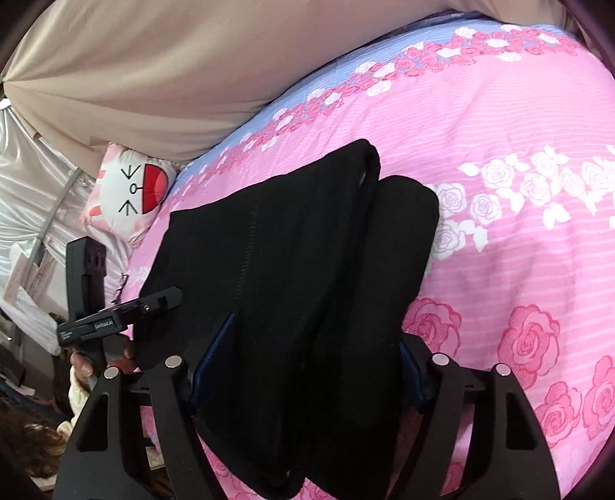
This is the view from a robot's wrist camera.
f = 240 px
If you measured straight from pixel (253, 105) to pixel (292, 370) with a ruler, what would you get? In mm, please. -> 532 mm
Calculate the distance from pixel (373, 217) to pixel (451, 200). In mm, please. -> 52 mm
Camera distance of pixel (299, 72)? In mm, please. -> 370 mm
